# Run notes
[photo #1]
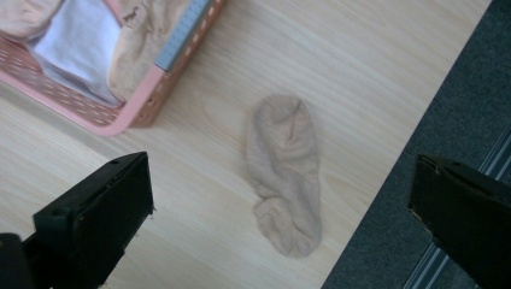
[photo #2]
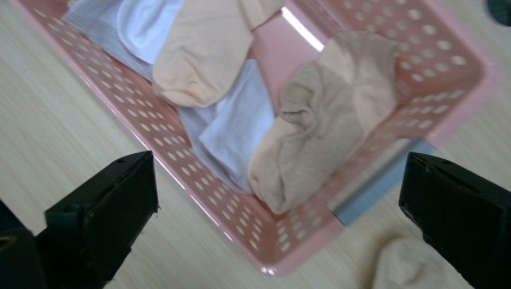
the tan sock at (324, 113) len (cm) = 13
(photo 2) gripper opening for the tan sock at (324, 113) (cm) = 7
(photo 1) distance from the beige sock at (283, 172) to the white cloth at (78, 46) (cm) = 23
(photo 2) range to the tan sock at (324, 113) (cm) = 24
